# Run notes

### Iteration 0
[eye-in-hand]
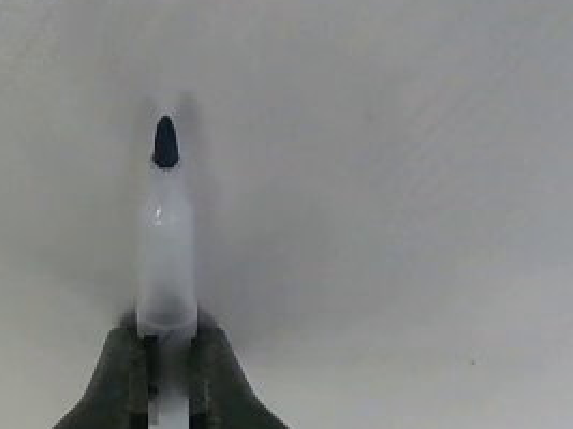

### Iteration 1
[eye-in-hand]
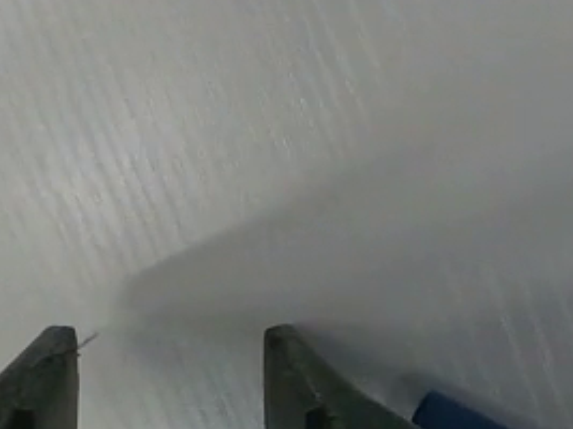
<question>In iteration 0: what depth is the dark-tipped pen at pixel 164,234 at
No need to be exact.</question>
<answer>128 mm.</answer>
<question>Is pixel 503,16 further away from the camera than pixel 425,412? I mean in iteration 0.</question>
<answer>Nope.</answer>
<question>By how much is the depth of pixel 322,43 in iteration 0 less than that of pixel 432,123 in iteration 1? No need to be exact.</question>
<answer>26 mm.</answer>
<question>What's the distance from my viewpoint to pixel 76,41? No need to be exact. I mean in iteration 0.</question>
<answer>108 mm.</answer>
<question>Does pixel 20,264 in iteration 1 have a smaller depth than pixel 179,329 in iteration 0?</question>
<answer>Nope.</answer>
